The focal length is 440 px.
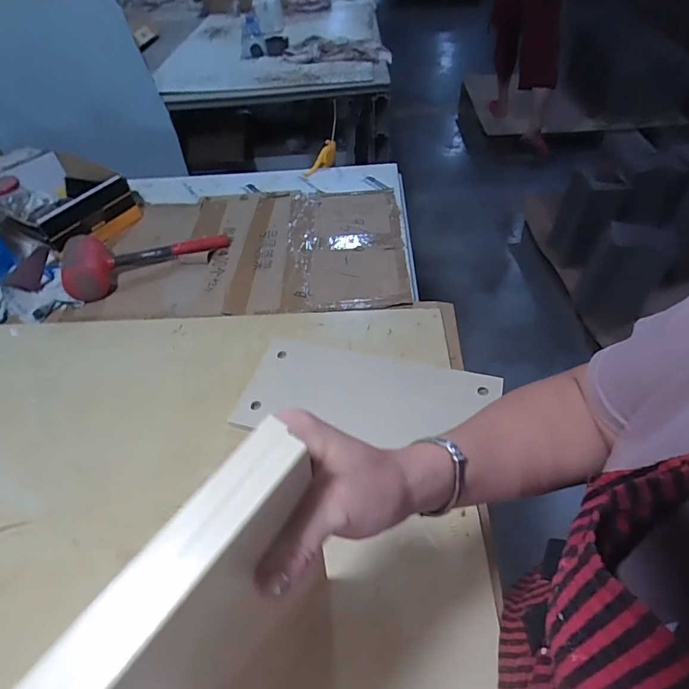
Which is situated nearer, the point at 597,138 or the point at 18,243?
the point at 18,243

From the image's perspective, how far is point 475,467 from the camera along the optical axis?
28.7 cm

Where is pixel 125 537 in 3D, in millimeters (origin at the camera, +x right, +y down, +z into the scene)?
(-260, 230, 523)

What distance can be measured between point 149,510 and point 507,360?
67.46 inches

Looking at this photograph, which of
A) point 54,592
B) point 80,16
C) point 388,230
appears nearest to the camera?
point 54,592

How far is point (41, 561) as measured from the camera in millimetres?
507

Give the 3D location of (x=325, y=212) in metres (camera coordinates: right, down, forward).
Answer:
(-0.041, -0.291, 0.967)

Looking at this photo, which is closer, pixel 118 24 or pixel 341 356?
pixel 341 356

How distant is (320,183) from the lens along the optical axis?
1.03m

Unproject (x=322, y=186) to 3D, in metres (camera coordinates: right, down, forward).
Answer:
(-0.050, -0.366, 1.020)

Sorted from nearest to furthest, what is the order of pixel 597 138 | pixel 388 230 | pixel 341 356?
pixel 341 356 → pixel 388 230 → pixel 597 138

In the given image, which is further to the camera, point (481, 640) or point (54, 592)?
point (54, 592)

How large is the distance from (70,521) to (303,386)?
0.33m

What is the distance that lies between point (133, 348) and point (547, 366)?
70.90 inches

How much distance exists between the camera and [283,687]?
1.337 ft

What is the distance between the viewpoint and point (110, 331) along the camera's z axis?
0.74 meters

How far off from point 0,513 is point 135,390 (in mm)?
214

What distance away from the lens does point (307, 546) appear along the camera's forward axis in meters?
0.21

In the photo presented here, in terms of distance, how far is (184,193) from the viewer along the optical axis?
3.514ft

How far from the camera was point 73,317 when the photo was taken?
2.597 ft

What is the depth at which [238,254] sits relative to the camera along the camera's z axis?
897 millimetres

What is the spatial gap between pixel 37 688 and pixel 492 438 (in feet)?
0.86

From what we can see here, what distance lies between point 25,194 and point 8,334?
0.38 meters
